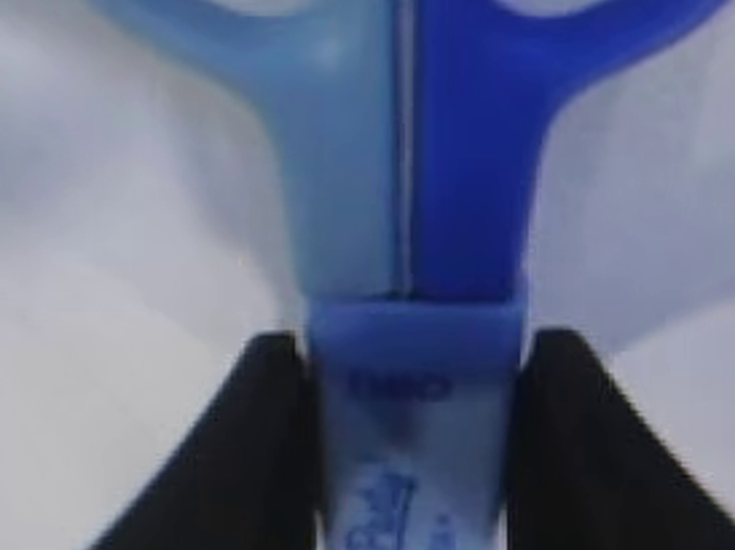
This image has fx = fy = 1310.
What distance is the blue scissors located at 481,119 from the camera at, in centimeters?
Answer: It's about 9.5 cm away.
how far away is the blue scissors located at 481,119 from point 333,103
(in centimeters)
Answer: About 1.1 cm.
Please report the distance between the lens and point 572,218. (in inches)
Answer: Close to 4.7 in.
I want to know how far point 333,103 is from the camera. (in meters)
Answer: 0.095 m, roughly.
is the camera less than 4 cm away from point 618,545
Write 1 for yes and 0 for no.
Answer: 0
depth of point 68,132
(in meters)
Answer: About 0.119 m.
